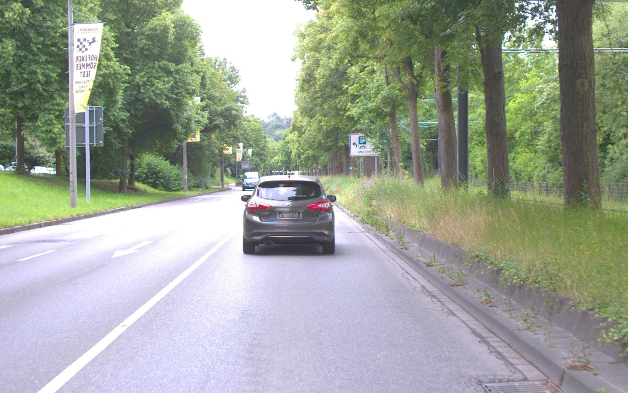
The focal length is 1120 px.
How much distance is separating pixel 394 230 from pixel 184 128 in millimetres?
46550

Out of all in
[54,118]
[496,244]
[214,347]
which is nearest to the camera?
[214,347]

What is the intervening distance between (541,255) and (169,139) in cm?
6839

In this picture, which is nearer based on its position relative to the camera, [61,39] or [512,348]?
[512,348]

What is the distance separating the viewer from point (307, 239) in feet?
67.0

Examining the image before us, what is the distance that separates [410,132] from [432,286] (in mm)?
34956

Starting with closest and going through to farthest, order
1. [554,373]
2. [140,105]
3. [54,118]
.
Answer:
[554,373], [54,118], [140,105]

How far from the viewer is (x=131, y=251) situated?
2279 centimetres

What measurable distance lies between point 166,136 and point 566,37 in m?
55.2

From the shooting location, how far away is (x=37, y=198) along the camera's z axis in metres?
45.8

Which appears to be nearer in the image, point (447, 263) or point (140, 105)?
point (447, 263)

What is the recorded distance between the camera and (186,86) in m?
68.7

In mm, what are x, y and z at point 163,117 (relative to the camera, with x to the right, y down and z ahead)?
(-9649, -4837, 72693)

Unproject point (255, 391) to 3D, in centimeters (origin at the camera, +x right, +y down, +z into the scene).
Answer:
(-40, 141, 799)

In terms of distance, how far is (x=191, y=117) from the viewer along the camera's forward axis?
69989 millimetres

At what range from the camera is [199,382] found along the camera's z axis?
8354 millimetres

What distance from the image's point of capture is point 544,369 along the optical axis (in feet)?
28.8

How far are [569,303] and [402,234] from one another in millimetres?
16235

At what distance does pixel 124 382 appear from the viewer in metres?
8.35

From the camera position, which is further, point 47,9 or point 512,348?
point 47,9

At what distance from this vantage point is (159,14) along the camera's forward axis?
230 ft

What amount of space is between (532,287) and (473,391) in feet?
11.4

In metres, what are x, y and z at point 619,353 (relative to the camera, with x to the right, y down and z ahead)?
(2.21, 1.15, 8.04)
